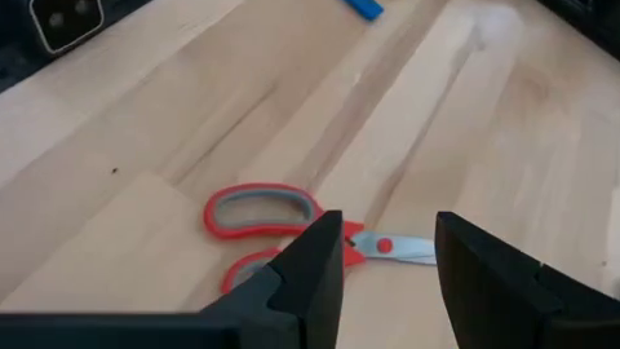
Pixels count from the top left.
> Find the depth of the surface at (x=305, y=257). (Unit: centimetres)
7.8
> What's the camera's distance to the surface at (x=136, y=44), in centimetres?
29.7
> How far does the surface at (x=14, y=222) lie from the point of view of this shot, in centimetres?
23.0
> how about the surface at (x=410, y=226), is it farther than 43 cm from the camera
no
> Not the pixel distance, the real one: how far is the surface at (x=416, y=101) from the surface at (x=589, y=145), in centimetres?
19.8
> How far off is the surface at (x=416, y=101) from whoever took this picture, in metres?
0.351
